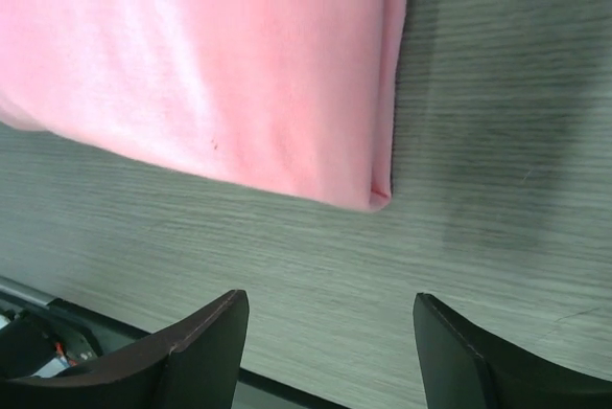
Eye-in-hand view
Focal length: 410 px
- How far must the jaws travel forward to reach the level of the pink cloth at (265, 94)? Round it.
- approx. 5 cm
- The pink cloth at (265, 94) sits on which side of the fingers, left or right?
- left
